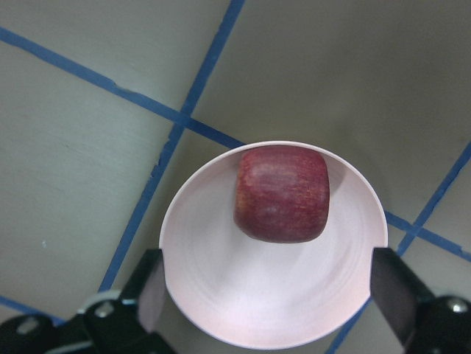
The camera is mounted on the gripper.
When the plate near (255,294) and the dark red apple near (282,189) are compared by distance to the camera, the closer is the dark red apple.
